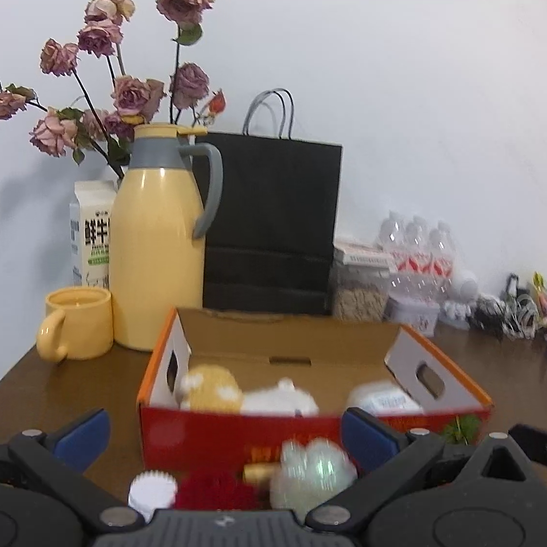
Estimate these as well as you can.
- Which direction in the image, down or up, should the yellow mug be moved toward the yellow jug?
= up
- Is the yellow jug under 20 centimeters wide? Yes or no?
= yes
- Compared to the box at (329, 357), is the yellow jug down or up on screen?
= up
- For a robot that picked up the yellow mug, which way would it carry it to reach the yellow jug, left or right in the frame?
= right
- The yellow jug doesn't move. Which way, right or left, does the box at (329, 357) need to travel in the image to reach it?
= left
